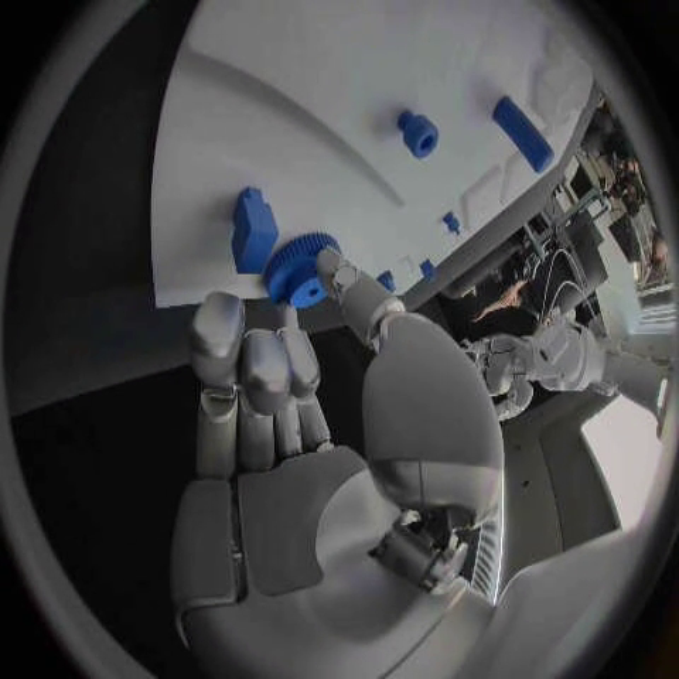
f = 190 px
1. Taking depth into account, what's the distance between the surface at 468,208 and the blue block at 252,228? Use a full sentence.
The surface at 468,208 and the blue block at 252,228 are 22.1 cm apart.
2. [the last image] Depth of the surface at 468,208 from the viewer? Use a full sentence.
The distance from the camera to the surface at 468,208 is 16.1 cm.
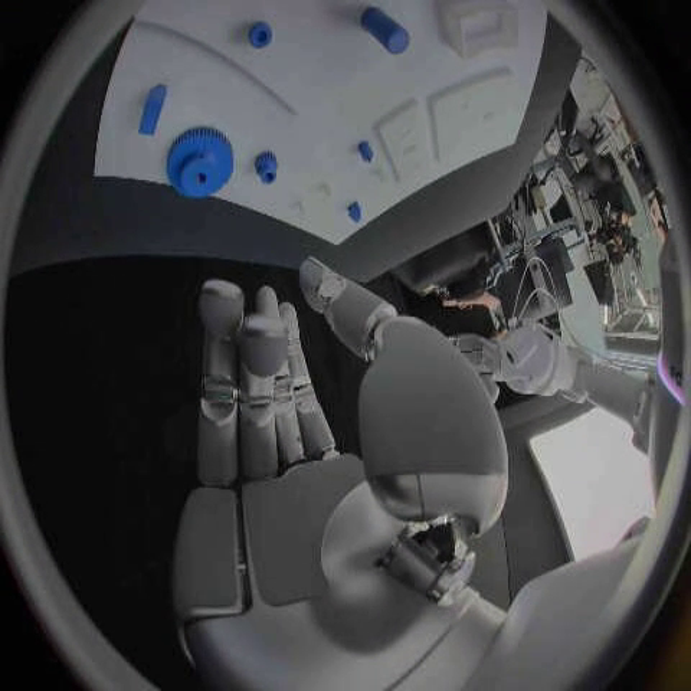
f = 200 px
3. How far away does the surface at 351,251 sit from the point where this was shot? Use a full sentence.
The distance between the lens and the surface at 351,251 is 48.2 cm.
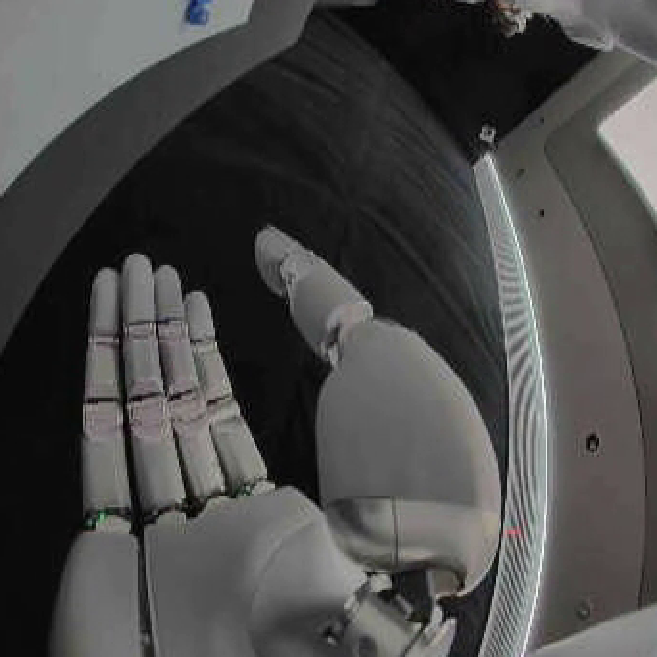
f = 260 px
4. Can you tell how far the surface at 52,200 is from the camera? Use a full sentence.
In camera coordinates, the surface at 52,200 has a depth of 13.4 cm.
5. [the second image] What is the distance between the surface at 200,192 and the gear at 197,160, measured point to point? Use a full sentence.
Between the surface at 200,192 and the gear at 197,160, the distance is 3.0 cm.
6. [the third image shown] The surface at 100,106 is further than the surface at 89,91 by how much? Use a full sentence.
The depth of the surface at 100,106 exceeds that of the surface at 89,91 by 2.5 cm.
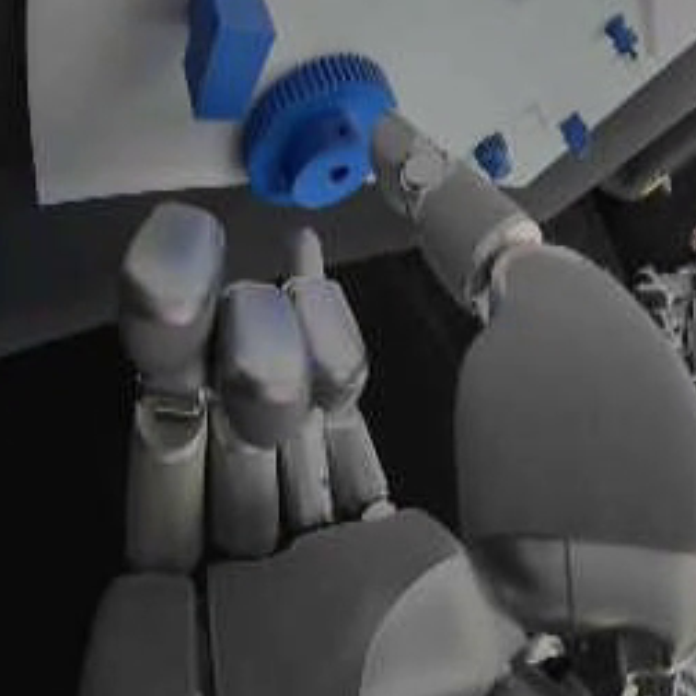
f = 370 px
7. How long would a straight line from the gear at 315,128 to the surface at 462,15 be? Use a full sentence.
Measured in 3D, the distance from the gear at 315,128 to the surface at 462,15 is 6.5 cm.
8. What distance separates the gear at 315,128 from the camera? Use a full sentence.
Measured from the camera, the gear at 315,128 is 11.4 cm away.
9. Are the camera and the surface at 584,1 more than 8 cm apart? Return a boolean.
true
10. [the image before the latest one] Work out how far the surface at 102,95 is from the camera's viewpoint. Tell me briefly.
The camera depth at the surface at 102,95 is 13.3 cm.
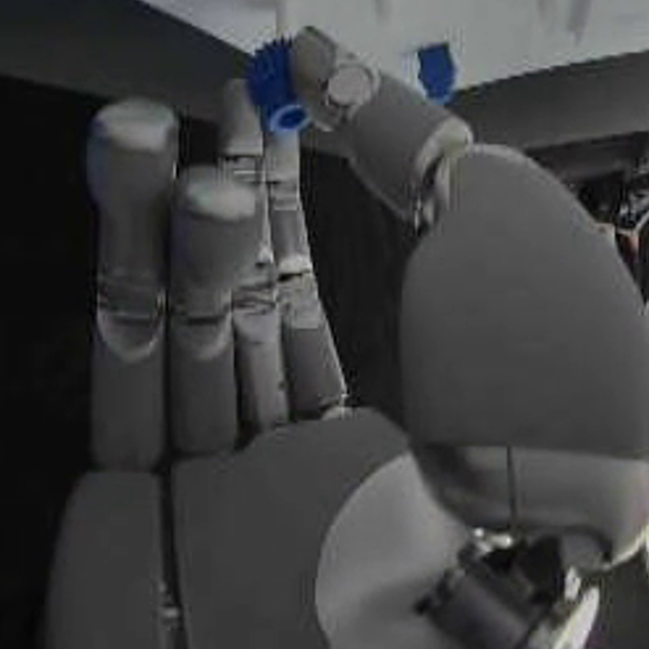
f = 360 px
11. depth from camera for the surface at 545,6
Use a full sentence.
Looking through the camera, the surface at 545,6 is about 11.3 cm away.
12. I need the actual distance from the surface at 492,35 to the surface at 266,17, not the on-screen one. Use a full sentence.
Measured in 3D, the distance from the surface at 492,35 to the surface at 266,17 is 12.0 cm.
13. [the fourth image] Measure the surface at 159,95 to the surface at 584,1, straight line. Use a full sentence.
Going straight from the surface at 159,95 to the surface at 584,1 covers 17.7 cm.
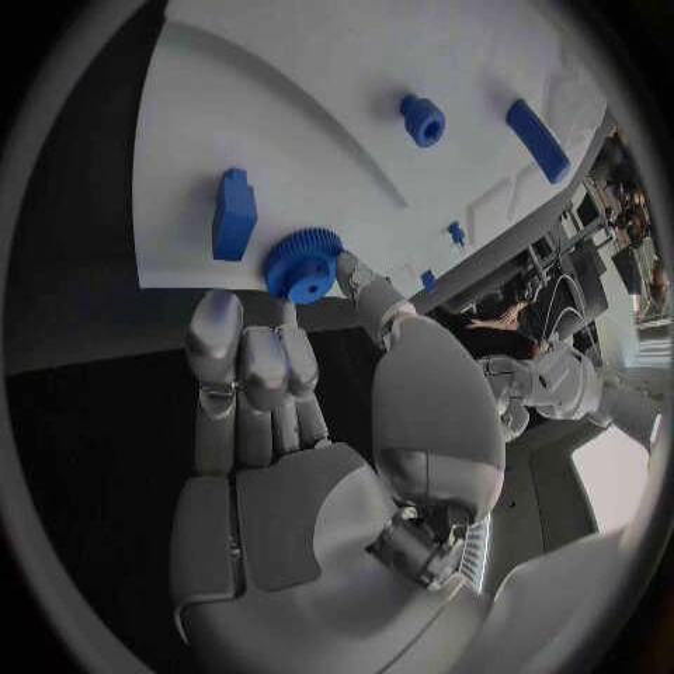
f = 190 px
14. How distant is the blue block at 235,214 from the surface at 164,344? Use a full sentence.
The distance separating the surface at 164,344 and the blue block at 235,214 is roughly 18.4 cm.
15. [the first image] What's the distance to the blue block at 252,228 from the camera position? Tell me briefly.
The blue block at 252,228 sits 6.2 cm from the camera.
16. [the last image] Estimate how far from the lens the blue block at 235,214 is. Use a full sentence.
The camera sees the blue block at 235,214 at a depth of 5.4 cm.
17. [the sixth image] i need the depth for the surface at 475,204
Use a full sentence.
From the lens, the surface at 475,204 is about 13.3 cm away.
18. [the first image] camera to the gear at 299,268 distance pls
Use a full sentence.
The distance between the camera and the gear at 299,268 comes out to 12.0 cm.
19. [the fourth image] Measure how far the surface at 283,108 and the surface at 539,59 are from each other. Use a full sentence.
The surface at 283,108 and the surface at 539,59 sit about 14.0 cm from each other.
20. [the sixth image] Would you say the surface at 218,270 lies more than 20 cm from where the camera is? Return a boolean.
false
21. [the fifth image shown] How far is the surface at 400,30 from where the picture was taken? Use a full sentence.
The surface at 400,30 has a depth from the camera of 14.3 cm.
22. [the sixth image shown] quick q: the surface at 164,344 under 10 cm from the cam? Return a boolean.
false
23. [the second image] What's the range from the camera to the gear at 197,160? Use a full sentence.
The camera is separated from the gear at 197,160 by 10.1 cm.
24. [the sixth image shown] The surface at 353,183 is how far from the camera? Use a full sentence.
The picture puts the surface at 353,183 at a depth of 9.2 cm.
